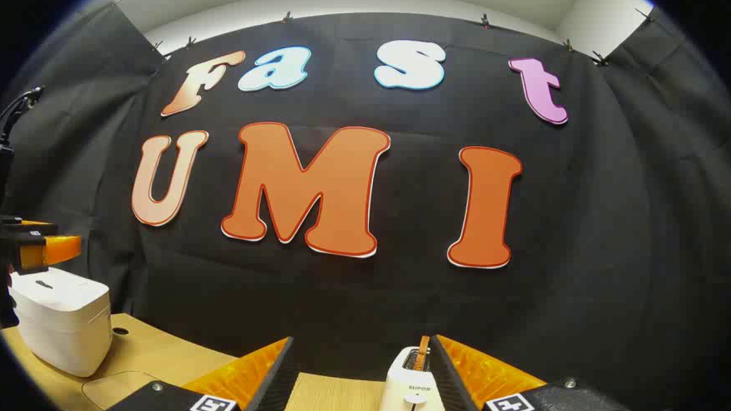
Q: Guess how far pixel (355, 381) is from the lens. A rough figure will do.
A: 53cm or so.
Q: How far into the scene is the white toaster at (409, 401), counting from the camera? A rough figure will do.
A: Its depth is about 30cm.
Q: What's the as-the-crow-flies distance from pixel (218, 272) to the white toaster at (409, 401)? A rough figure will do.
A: 51cm
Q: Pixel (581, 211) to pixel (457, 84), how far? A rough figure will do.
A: About 50cm.
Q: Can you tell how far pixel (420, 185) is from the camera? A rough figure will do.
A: It's 55cm away.
